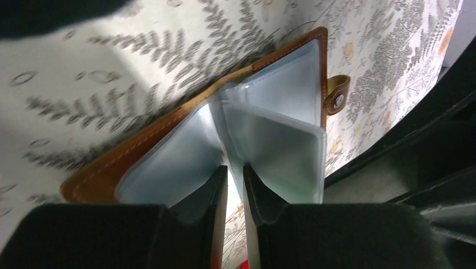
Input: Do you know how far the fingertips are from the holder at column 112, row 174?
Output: approx 2.7 inches
